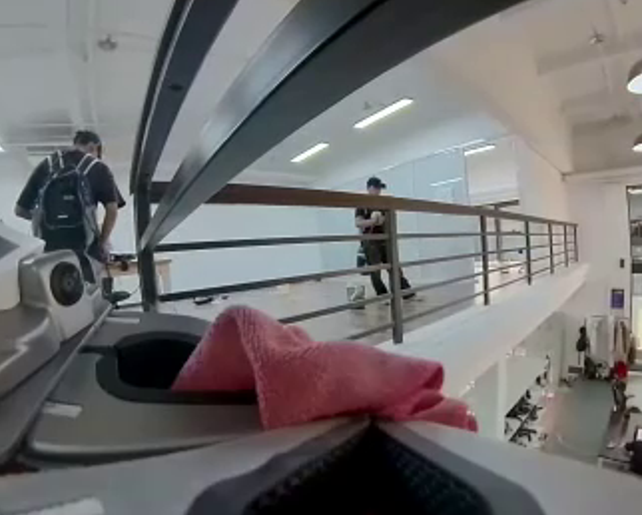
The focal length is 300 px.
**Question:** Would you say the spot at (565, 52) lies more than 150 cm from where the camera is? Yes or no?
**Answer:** Yes

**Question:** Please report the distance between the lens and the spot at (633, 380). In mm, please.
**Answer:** Approx. 3916 mm

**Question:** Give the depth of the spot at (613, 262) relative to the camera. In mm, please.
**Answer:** Approx. 4509 mm

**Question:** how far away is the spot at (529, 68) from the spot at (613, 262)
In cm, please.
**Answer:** Approx. 439.1 cm

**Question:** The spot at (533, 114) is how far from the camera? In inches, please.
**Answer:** Approx. 131.0 in

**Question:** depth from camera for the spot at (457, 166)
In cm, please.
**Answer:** Approx. 459.8 cm

